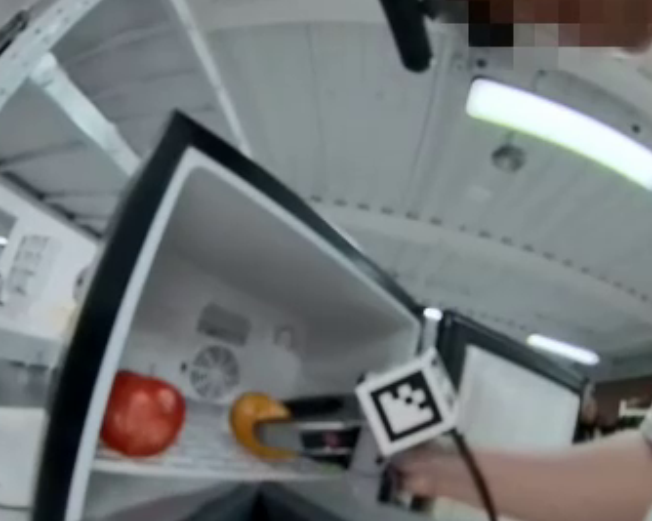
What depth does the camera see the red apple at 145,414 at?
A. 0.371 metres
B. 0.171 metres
B
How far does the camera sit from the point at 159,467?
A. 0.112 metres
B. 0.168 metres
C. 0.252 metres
B
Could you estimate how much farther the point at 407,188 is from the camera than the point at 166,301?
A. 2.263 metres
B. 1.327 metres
A
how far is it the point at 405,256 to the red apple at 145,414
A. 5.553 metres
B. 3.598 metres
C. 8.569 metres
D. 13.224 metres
B
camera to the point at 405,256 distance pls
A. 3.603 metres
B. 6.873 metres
A
